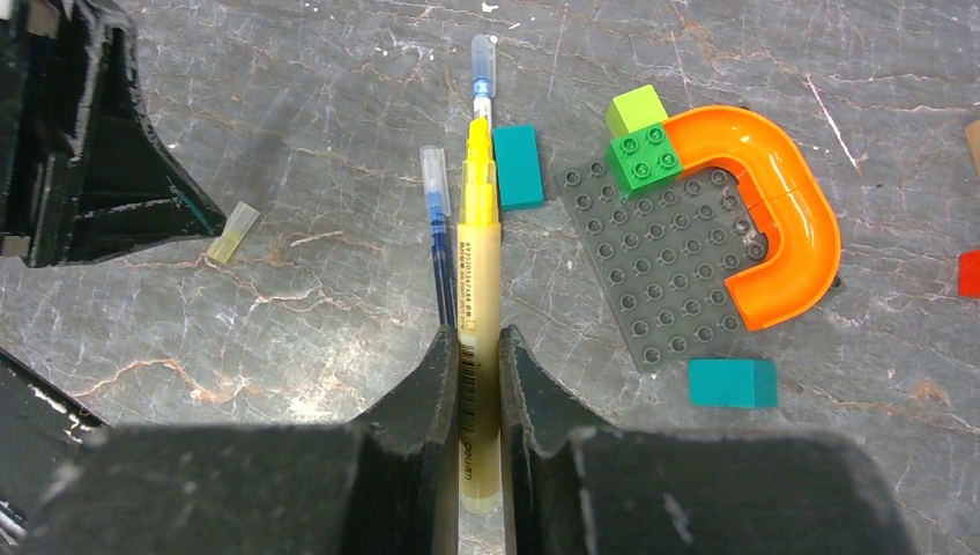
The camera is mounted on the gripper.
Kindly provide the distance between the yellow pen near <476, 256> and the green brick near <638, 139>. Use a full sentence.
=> As the crow flies, the yellow pen near <476, 256> to the green brick near <638, 139> is 19.5 centimetres.
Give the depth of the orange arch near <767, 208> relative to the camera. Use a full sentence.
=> The image puts the orange arch near <767, 208> at a depth of 27.1 centimetres.
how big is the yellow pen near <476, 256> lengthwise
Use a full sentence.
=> Physically, the yellow pen near <476, 256> is about 10.2 centimetres in length.
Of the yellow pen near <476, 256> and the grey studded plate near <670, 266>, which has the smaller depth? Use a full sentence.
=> Between the grey studded plate near <670, 266> and the yellow pen near <476, 256>, the nearer to the camera turns out to be the yellow pen.
